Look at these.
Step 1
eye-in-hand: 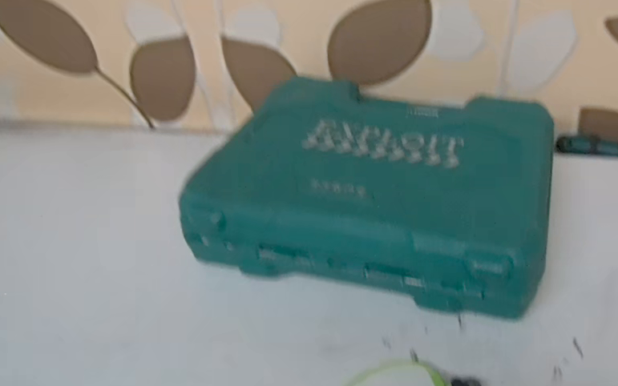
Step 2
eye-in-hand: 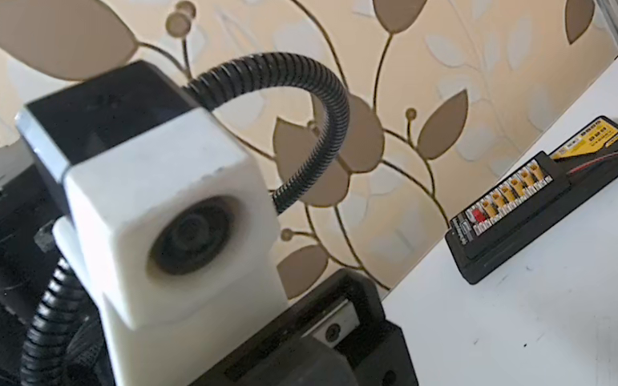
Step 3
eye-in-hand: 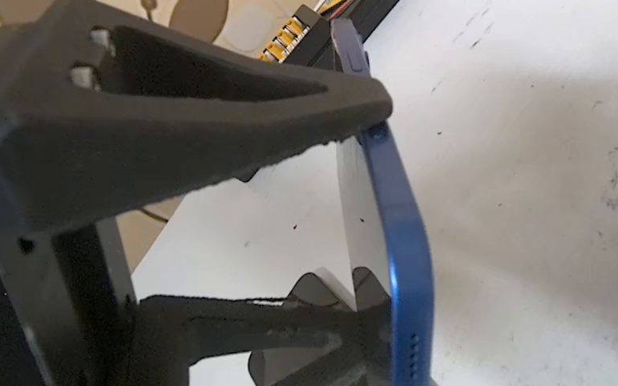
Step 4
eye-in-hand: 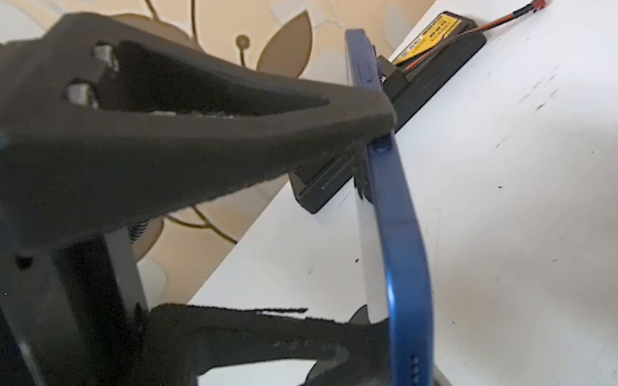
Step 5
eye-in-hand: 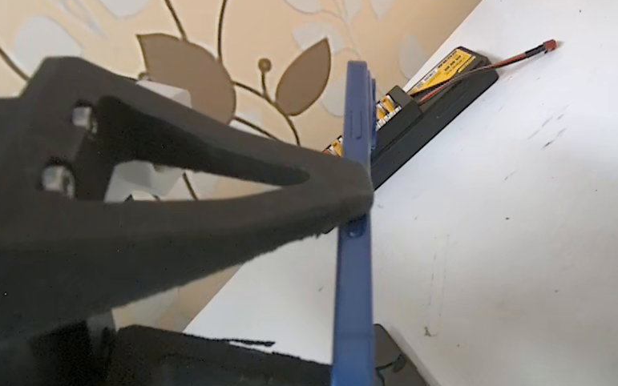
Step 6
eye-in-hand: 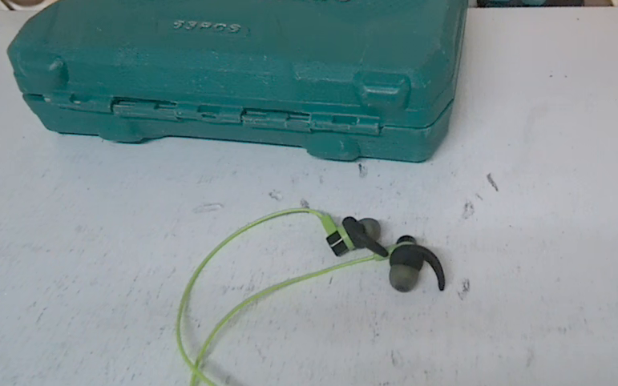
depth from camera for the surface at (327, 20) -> The image puts the surface at (327, 20) at a depth of 314 mm.
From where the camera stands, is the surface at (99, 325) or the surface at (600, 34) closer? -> Of the surface at (99, 325) and the surface at (600, 34), the shallower in depth is the surface at (99, 325).
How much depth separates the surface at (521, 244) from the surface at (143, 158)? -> The additional distance from the camera to the surface at (143, 158), beyond the surface at (521, 244), is 85 mm.
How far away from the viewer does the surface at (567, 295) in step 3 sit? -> Measured from the camera, the surface at (567, 295) in step 3 is 228 mm away.
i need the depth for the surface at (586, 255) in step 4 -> Seen from the camera, the surface at (586, 255) in step 4 lies at a depth of 282 mm.
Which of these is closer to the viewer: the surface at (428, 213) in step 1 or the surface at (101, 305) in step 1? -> In the comparison between the surface at (428, 213) in step 1 and the surface at (101, 305) in step 1, the closer to the camera is the surface at (428, 213) in step 1.
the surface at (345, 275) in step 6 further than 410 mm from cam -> No.
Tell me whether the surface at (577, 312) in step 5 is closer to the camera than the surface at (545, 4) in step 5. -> Yes.
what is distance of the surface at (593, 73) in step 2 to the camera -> The surface at (593, 73) in step 2 appears at a camera distance of 809 mm.
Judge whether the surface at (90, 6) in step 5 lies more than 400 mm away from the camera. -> Yes.
